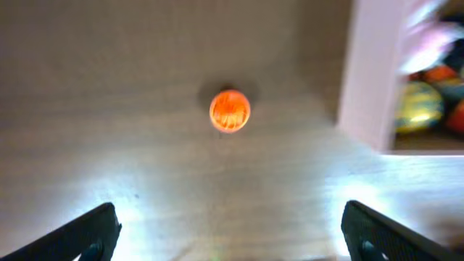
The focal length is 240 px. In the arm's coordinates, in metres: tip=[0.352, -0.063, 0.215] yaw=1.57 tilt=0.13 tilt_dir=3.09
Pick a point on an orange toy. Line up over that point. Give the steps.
Orange toy: pixel (229, 108)
Going straight down, the gripper lands at: (231, 106)
Gap right in the picture ≈ -0.002 m
Gap up in the picture ≈ -0.002 m
Picture right, in the arm's axes = (cos(yaw), sin(yaw)) = (cos(1.57), sin(1.57)) = (0.001, 1.000)
Picture up, in the arm's axes = (-sin(yaw), cos(yaw)) = (-1.000, 0.001)
Move = gap right * picture right + gap up * picture up = -0.002 * (0.001, 1.000) + (-0.002) * (-1.000, 0.001) = (0.002, -0.002) m
New position = tip + move = (0.352, -0.063) + (0.002, -0.002) = (0.354, -0.065) m
Length of the move = sqrt(0.002^2 + (-0.002)^2) = 0.003 m
Already lined up (within 0.02 m)? 0.003 < 0.02, so yes
